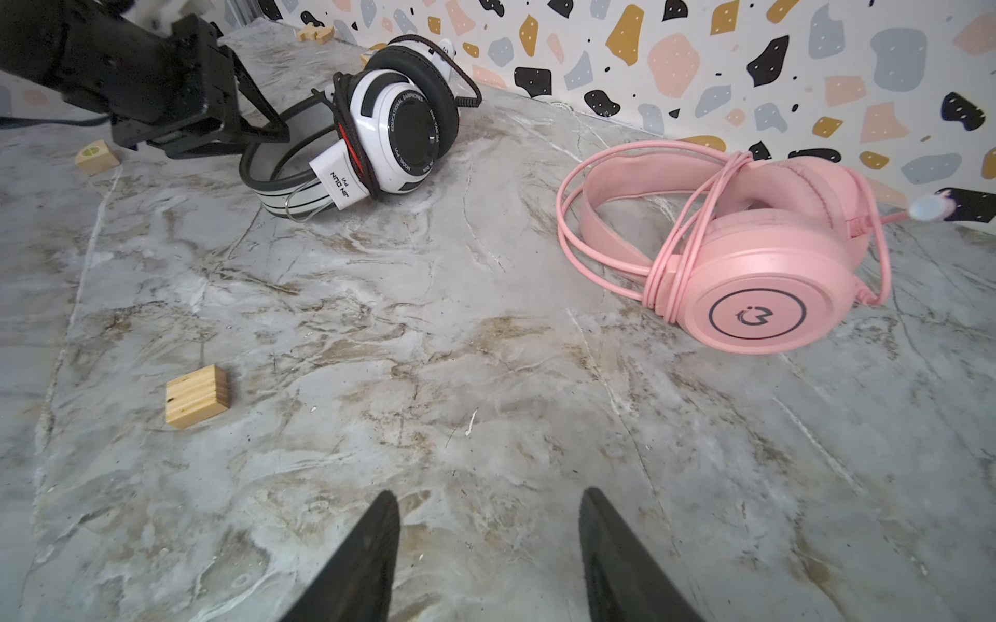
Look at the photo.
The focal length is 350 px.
To grasp the small wooden block seen at [198, 392], the jaws have to slide left.
The scene depth at the small wooden block seen at [198, 392] is 234 millimeters.
The straight-line distance between the gripper tips and the pink headset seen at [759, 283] is 212 millimeters.
